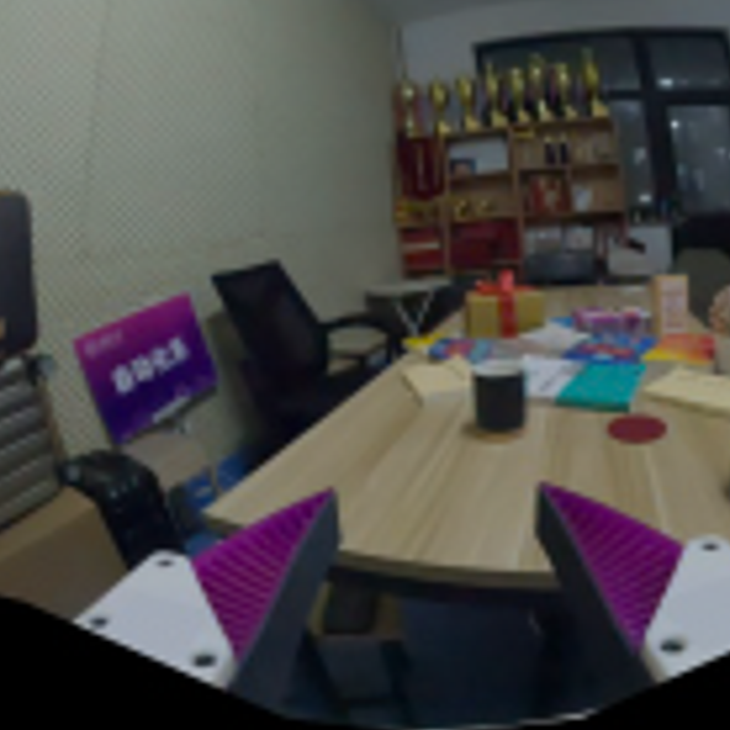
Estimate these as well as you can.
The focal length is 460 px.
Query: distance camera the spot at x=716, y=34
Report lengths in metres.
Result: roughly 2.183 m
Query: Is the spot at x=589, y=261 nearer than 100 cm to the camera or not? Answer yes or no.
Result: no
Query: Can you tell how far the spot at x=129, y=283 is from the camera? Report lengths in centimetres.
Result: roughly 161.5 cm
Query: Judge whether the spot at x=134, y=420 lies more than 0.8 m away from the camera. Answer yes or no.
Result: yes
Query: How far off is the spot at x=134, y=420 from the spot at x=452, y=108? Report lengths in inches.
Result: roughly 126.6 in
